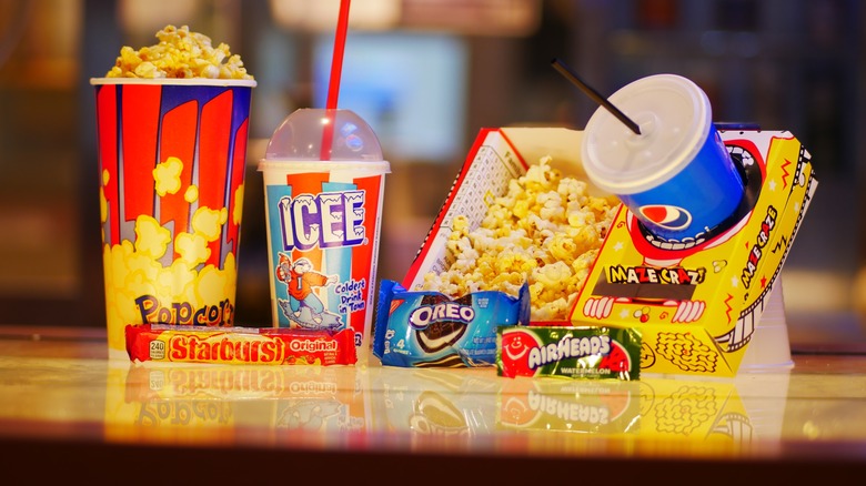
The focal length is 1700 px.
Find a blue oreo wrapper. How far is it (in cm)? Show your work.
Location: (443, 326)
Edges: (374, 332), (529, 319)
Span in pixels = √((529 - 374)² + (332 - 319)²) = 156 px
Physical span ≈ 10.3 cm
Depth = focal length · physical span / span in pixels = 1700 · 10.3 / 156 = 112.2 cm
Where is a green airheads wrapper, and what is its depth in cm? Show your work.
Location: (569, 352)
Edges: (496, 350), (640, 354)
Span in pixels = √((640 - 496)² + (354 - 350)²) = 144 px
Physical span ≈ 9.1 cm
Depth = focal length · physical span / span in pixels = 1700 · 9.1 / 144 = 107.4 cm
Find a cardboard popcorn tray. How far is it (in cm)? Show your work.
Location: (646, 267)
Edges: (443, 204), (779, 271)
Span in pixels = √((779 - 443)² + (271 - 204)²) = 343 px
Physical span ≈ 22.3 cm
Depth = focal length · physical span / span in pixels = 1700 · 22.3 / 343 = 110.5 cm
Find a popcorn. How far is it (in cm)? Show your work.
Location: (529, 243)
Edges: (422, 287), (615, 201)
Span in pixels = √((615 - 422)² + (287 - 201)²) = 211 px
Physical span ≈ 15.0 cm
Depth = focal length · physical span / span in pixels = 1700 · 15.0 / 211 = 120.9 cm
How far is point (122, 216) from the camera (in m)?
1.17
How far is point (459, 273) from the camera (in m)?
1.19
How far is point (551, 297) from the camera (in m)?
1.18
